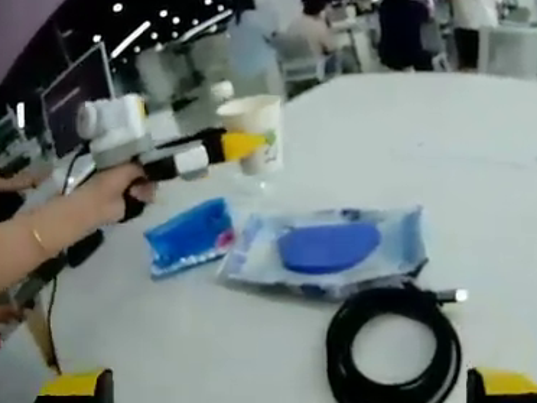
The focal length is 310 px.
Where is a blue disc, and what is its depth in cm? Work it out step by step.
Location: (331, 249)
Edges: (280, 253), (379, 244)
Size in pixels = sqrt((379 - 280)^2 + (253 - 244)^2) = 99 px
Real size: about 10.2 cm
Distance = focal length * real size / size in pixels = 310 * 10.2 / 99 = 31.9 cm
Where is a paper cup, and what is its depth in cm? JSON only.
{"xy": [254, 114], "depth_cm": 30.2}
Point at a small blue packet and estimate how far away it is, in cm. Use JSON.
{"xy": [197, 237], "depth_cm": 39.8}
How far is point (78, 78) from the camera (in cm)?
55.5
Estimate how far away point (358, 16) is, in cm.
289.8
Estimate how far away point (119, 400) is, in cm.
24.1
